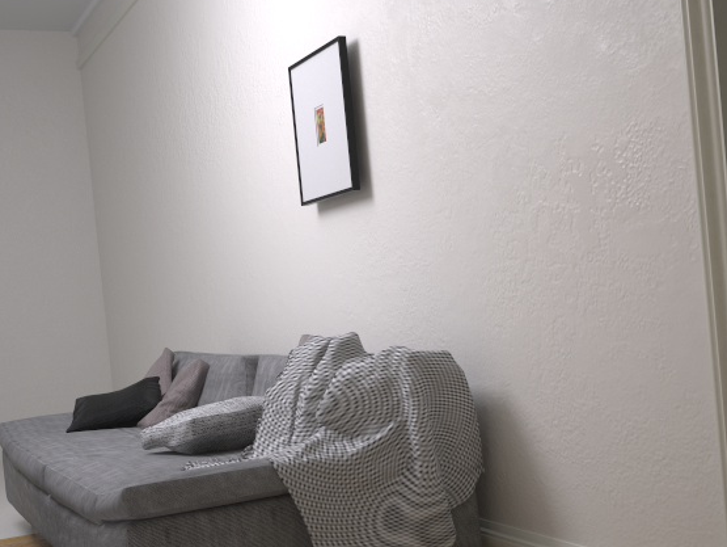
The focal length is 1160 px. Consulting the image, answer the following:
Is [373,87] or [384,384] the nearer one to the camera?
[384,384]

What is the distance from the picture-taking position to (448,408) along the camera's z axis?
357cm

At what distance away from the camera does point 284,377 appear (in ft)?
12.7

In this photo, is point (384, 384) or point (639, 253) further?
point (384, 384)

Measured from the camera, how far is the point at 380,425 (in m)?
3.51

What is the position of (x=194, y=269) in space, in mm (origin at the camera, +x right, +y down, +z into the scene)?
(-955, -19, 6836)

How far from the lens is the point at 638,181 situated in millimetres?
2855

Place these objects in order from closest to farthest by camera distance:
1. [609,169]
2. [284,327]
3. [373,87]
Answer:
[609,169] < [373,87] < [284,327]

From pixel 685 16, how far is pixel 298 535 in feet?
5.94

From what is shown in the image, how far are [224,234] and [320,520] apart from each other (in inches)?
121

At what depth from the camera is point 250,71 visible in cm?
560

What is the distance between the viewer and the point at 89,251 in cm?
939

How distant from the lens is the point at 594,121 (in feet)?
9.90

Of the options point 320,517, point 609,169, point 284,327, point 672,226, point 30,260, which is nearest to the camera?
point 672,226

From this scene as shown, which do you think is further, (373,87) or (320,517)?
(373,87)

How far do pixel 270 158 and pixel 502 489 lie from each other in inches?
92.2

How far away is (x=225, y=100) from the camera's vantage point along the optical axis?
601 cm

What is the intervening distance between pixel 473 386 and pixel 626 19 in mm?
1384

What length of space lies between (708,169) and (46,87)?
7.57 metres

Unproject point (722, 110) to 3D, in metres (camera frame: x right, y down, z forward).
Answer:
(0.80, -0.37, 2.54)

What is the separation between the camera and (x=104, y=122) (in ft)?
28.8

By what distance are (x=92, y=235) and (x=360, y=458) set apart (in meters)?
6.41

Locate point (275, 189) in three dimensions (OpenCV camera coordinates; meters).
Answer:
(-0.39, -0.38, 5.41)
